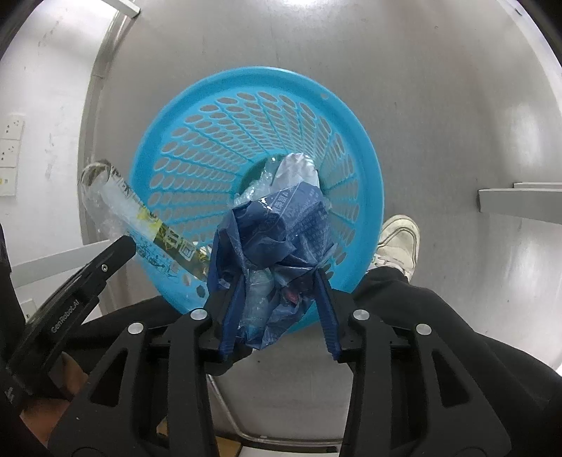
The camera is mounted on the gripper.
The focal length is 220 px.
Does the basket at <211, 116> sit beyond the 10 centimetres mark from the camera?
yes
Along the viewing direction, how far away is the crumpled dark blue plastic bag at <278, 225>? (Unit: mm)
about 106 millimetres
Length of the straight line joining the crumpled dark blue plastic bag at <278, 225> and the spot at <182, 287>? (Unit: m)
about 0.162 metres
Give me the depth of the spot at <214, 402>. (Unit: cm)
about 53.1 centimetres
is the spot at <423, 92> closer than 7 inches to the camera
no
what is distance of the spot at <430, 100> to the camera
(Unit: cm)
about 31.2 centimetres
